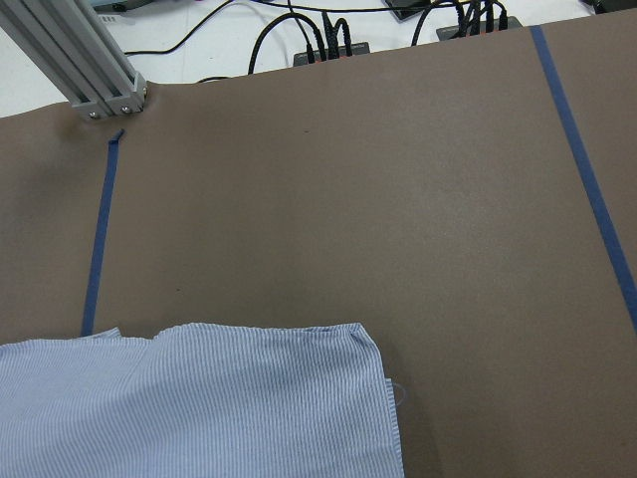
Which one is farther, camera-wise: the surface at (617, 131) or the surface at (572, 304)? The surface at (617, 131)
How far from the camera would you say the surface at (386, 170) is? 38.1 centimetres
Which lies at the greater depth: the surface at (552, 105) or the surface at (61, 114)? The surface at (61, 114)
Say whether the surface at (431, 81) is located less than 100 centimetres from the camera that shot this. Yes
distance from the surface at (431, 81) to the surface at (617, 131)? 15.5 centimetres
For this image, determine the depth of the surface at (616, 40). 40.1 centimetres
